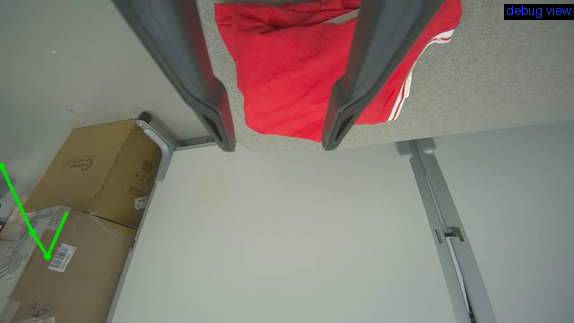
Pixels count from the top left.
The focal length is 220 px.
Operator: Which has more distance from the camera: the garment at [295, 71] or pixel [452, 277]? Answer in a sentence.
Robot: That's pixel [452, 277].
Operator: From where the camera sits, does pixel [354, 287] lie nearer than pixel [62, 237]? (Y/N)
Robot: Y.
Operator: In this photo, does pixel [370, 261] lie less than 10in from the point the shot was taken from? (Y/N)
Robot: N.
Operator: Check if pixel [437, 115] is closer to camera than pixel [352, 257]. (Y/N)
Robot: Y.
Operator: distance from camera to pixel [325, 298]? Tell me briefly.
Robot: 21.1in, roughly.
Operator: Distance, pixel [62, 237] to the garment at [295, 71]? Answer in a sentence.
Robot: It comes to 34.0in.
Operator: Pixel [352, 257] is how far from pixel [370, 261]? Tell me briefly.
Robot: About 1.8in apart.
